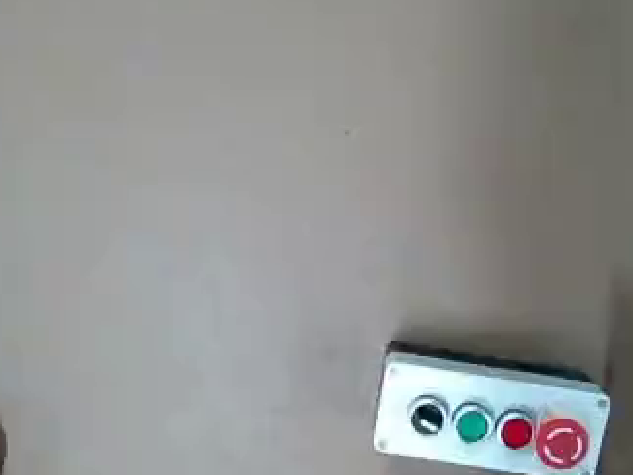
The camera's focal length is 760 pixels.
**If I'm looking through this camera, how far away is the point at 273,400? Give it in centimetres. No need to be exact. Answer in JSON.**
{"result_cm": 63}

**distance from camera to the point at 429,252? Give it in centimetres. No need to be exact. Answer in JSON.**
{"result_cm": 60}

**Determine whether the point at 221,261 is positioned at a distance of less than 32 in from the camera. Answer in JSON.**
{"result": true}

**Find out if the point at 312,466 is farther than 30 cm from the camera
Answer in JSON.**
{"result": true}

